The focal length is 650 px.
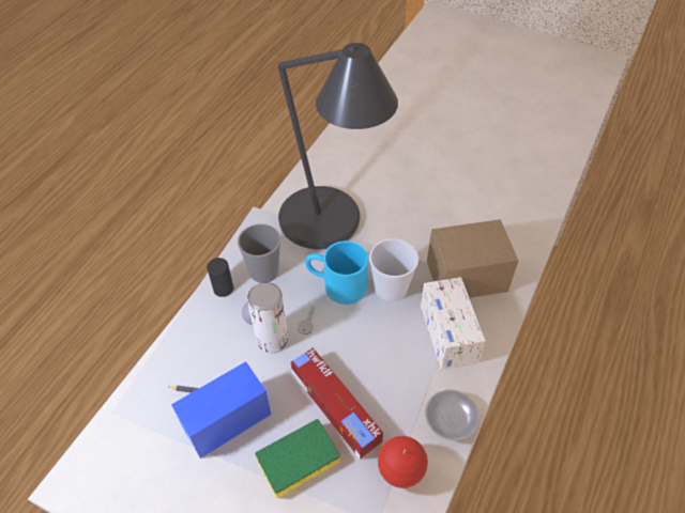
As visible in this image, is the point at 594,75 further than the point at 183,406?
Yes

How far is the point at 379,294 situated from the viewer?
114.7 cm

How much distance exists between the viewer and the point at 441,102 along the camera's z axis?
1492 millimetres

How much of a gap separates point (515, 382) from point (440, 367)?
89.4 cm

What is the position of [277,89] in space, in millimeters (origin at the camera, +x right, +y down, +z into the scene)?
(-267, -692, 2708)

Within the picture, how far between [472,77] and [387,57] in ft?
0.703

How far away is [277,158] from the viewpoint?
2453mm

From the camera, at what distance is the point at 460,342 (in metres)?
1.017

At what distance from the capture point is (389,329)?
3.659 feet

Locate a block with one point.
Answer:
(223, 408)

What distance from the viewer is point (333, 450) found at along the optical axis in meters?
0.958

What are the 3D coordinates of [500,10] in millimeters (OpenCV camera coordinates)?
(410, -640, 1678)

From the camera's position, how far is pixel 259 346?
1.086 metres

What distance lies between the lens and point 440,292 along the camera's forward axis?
1076 millimetres

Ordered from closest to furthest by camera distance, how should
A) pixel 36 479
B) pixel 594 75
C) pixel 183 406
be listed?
pixel 183 406, pixel 594 75, pixel 36 479

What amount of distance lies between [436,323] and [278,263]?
0.305m

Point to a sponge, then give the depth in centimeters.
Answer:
(298,457), 95.2 centimeters

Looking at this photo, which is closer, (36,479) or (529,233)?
(529,233)

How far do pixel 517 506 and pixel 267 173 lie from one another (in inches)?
55.37

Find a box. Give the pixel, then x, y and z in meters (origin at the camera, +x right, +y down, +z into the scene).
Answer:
[452,323], at (0.176, 0.107, 1.039)
